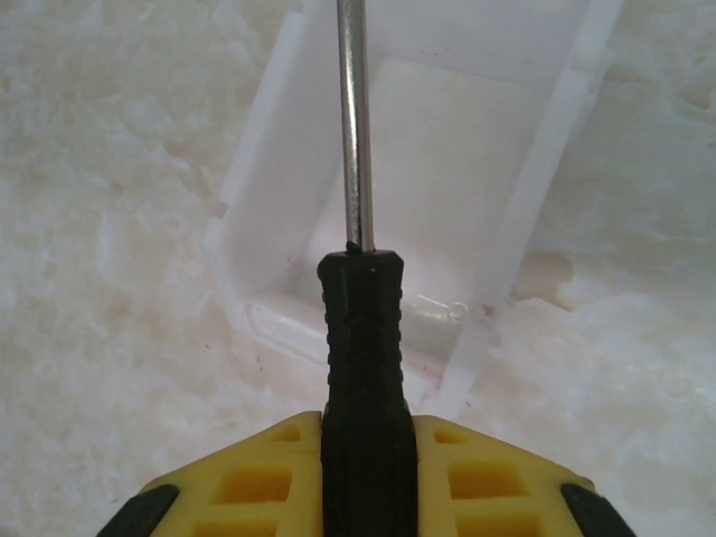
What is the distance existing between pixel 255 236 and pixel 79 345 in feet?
0.622

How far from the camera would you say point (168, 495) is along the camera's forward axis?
0.202 ft

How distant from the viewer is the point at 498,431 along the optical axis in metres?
0.215

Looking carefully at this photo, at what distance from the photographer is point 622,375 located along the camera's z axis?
0.201 metres

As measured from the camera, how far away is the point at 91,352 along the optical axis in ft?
0.966

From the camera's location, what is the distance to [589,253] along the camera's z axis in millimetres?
209

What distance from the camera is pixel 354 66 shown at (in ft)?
0.283

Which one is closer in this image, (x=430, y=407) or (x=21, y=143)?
(x=430, y=407)

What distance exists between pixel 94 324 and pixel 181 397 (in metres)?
0.085

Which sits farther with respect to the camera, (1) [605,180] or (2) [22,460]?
(2) [22,460]

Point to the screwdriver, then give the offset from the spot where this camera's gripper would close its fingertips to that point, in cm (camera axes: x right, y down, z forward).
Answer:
[360, 337], offset (0.0, -2.4, -1.7)

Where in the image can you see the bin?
[537,190]

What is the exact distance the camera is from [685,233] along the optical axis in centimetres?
19.8

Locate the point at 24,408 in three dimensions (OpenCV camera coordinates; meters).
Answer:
(-0.237, 0.096, 0.308)

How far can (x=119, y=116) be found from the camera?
303 mm

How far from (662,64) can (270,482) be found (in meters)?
0.246

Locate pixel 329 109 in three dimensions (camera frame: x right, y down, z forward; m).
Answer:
(-0.014, -0.079, 0.211)

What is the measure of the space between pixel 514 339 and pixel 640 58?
0.148 metres

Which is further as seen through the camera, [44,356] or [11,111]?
[11,111]
